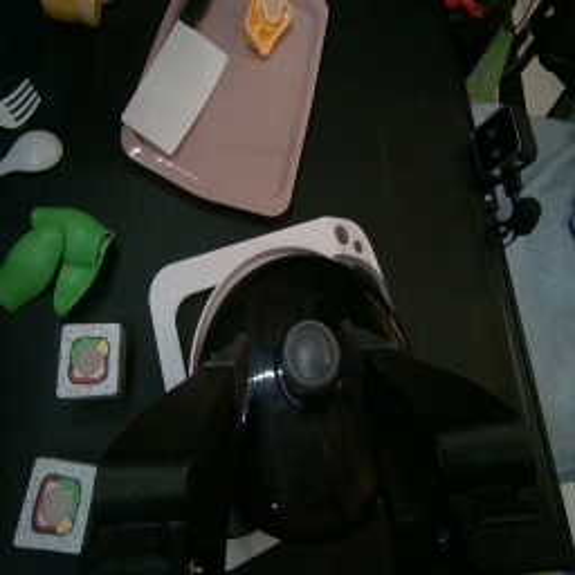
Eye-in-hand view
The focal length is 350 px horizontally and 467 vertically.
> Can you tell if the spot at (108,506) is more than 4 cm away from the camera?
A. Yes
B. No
A. Yes
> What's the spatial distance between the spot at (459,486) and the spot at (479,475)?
0.5 cm.
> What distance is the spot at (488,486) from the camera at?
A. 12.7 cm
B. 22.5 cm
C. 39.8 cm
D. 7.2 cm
D. 7.2 cm
